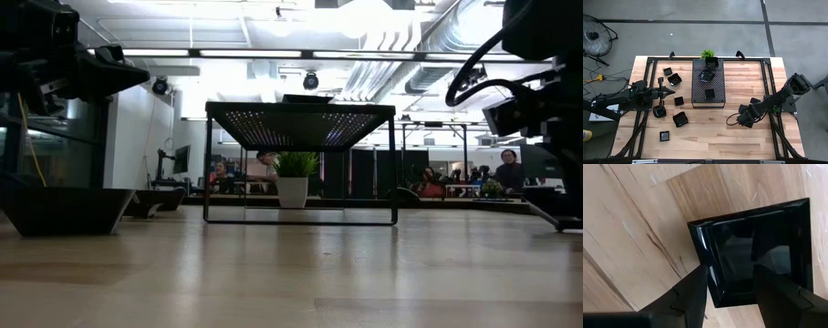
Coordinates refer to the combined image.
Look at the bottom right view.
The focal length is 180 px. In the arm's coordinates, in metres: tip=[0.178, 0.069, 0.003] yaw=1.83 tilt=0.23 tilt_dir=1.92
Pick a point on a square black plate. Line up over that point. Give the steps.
Square black plate: at (757, 251)
Spot straight below the gripper: (726, 262)
Offset right in the picture ≈ 0.020 m
Offset up in the picture ≈ 0.007 m
Picture right, in the arm's axes = (cos(yaw), sin(yaw)) = (cos(1.83), sin(1.83)) = (-0.256, 0.967)
Picture up, in the arm's axes = (-sin(yaw), cos(yaw)) = (-0.967, -0.256)
Move = offset right · picture right + offset up · picture up = 0.020 · (-0.256, 0.967) + 0.007 · (-0.967, -0.256) = (-0.012, 0.018) m
Goal = tip + move = (0.178, 0.069) + (-0.012, 0.018) = (0.166, 0.087) m
Length of the move = √((-0.012)² + 0.018²) = 0.022 m
Already lined up (within 0.02 m)? 0.022 ≥ 0.02, so no
